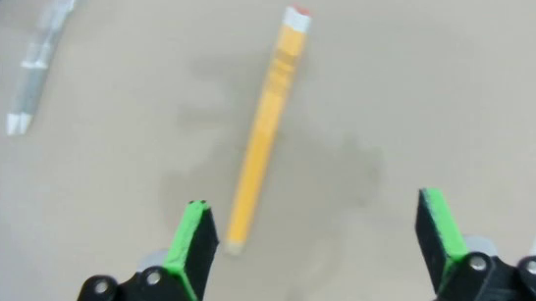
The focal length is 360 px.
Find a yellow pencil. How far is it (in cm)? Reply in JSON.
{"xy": [267, 123], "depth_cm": 24.3}
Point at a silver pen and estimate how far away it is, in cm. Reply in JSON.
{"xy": [50, 39], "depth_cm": 19.7}
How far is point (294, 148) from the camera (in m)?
0.249
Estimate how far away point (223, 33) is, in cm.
23.1
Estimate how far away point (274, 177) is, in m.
0.248
